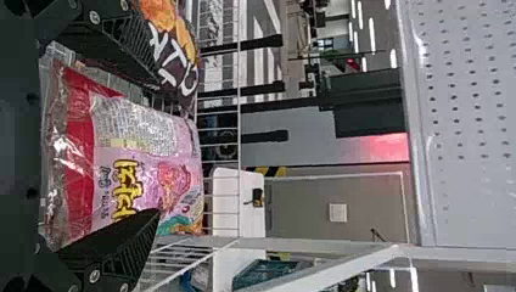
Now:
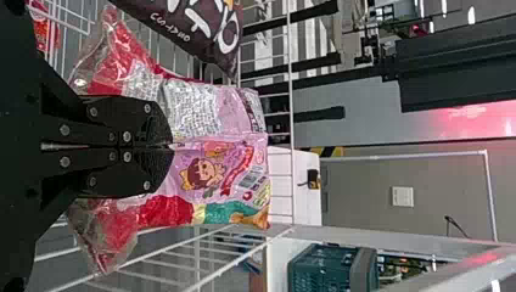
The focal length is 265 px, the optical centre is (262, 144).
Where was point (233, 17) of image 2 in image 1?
[194, 68]
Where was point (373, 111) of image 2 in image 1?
[312, 135]
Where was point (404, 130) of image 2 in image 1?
[338, 153]
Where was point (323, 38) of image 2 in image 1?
[270, 63]
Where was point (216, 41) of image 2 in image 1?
[179, 88]
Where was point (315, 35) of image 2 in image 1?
[263, 61]
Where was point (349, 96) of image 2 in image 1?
[292, 122]
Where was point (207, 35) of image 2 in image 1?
[173, 85]
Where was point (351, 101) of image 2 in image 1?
[293, 126]
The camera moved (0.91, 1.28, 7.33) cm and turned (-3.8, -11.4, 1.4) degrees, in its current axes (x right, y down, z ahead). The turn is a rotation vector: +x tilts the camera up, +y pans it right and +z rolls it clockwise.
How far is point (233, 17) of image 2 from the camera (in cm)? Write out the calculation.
Same point in image 1: (194, 68)
Lens distortion: small
Without the rotation = (194, 68) rotated by (3.8, 11.4, -1.4) degrees = (245, 52)
Parallax in y = 52 - 17 = 35 px
Pixels from centre = 52 - 144 = -92 px
Depth = (focal length * move down - pixels from centre * move ahead) / parallax = (265 * 1.28 - (-92) * 7.33) / 35 = (339.2 - (-674.36)) / 35 = 1013.56 / 35 = 29.0 cm
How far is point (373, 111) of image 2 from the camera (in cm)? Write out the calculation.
Same point in image 1: (312, 135)
Lens distortion: small
Without the rotation = (312, 135) rotated by (3.8, 11.4, -1.4) degrees = (369, 114)
Parallax in x = 369 - 373 = -4 px, too small to triangulate
Depth by eye ~ 163.7 cm
